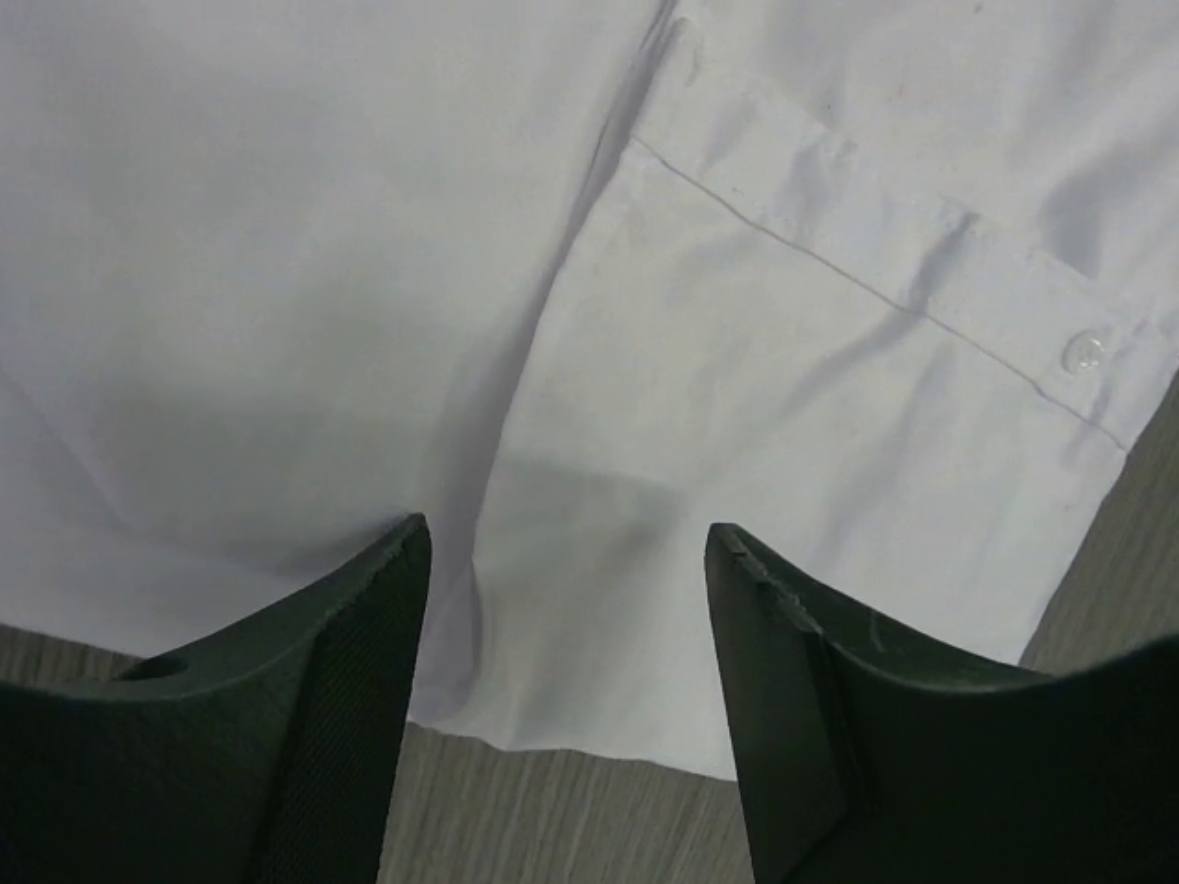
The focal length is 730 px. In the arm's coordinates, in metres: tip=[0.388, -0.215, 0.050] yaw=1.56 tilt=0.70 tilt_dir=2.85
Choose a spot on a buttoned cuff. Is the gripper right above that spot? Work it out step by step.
Buttoned cuff: at (885, 258)
Going straight down, the gripper lands at: (559, 511)
Offset right in the picture: about 0.077 m
Offset up in the picture: about 0.057 m
Picture right, in the arm's axes = (cos(yaw), sin(yaw)) = (cos(1.56), sin(1.56)) = (0.011, 1.000)
Picture up, in the arm's axes = (-sin(yaw), cos(yaw)) = (-1.000, 0.011)
Move = offset right * picture right + offset up * picture up = 0.077 * (0.011, 1.000) + 0.057 * (-1.000, 0.011) = (-0.056, 0.078) m
New position = tip + move = (0.388, -0.215) + (-0.056, 0.078) = (0.332, -0.137) m
Length of the move = sqrt((-0.056)^2 + 0.078^2) = 0.096 m
Lined up (within 0.02 m)? 0.096 >= 0.02, so no
